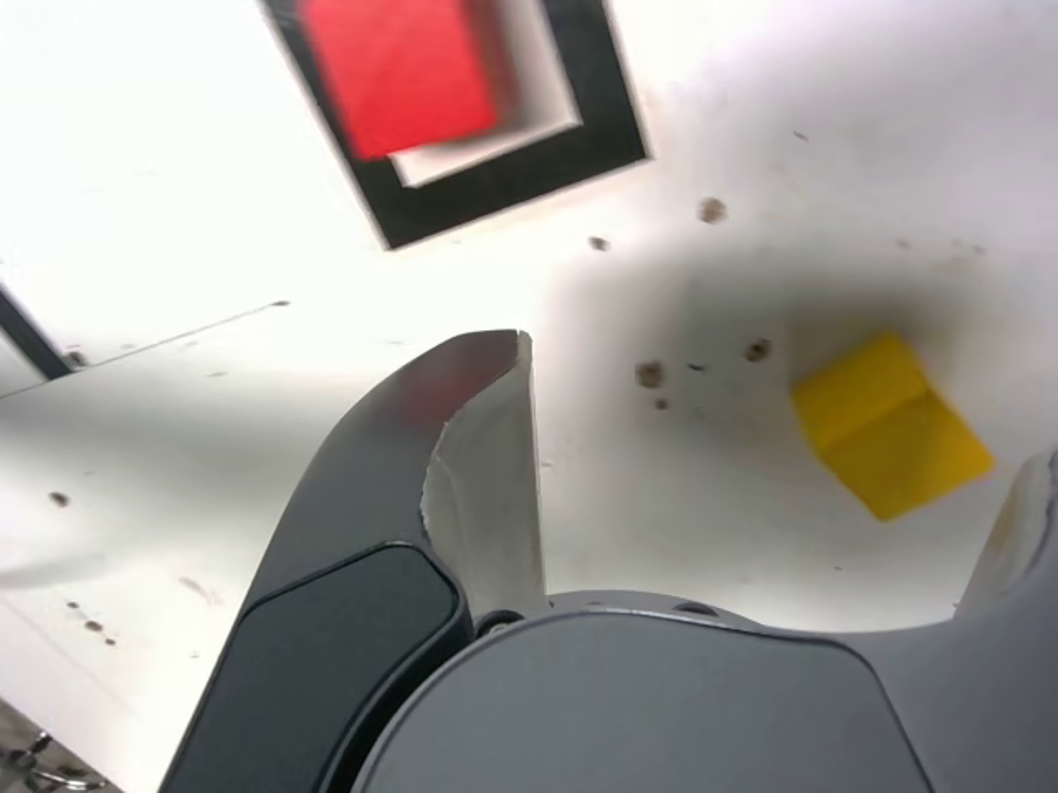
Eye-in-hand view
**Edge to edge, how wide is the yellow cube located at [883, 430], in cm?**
3.8 cm

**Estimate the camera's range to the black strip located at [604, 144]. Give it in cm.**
20.3 cm

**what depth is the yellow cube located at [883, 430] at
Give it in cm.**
19.8 cm

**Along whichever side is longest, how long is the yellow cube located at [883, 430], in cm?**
5.5 cm

